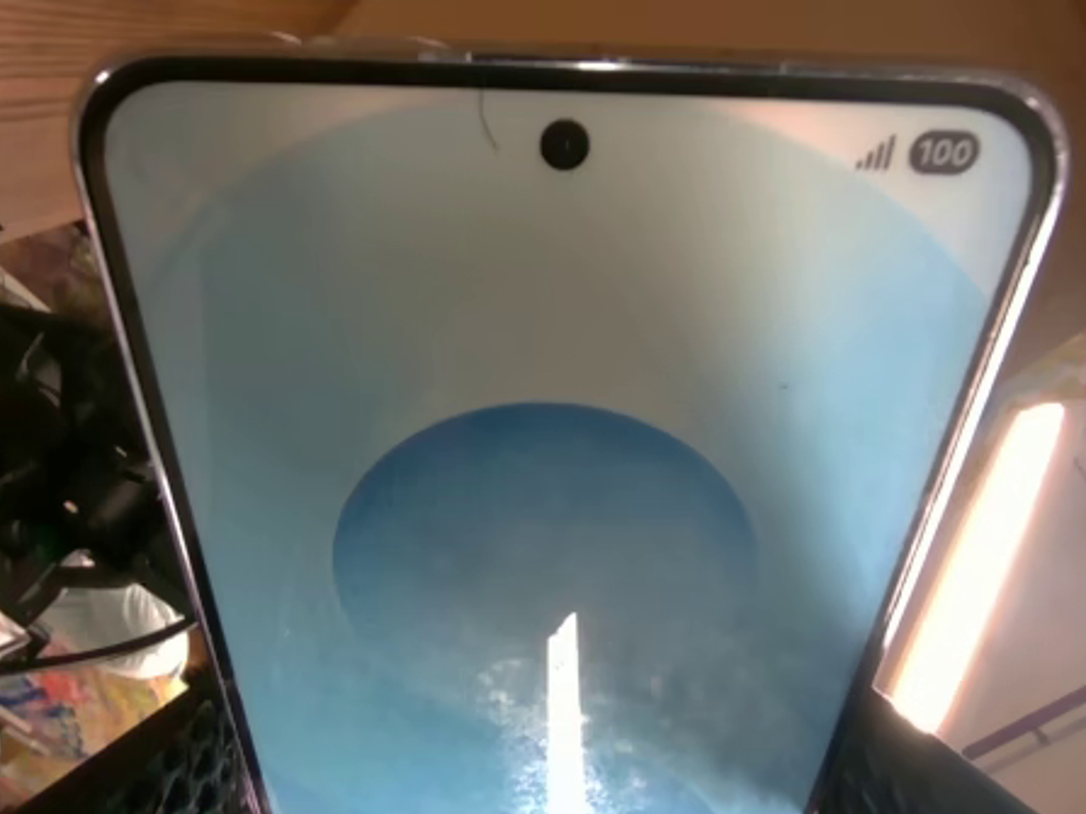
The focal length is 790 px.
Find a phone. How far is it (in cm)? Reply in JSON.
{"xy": [564, 314], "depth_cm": 6.3}
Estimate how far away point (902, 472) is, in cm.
7.0
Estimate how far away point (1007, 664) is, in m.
2.400
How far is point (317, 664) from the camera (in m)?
0.081
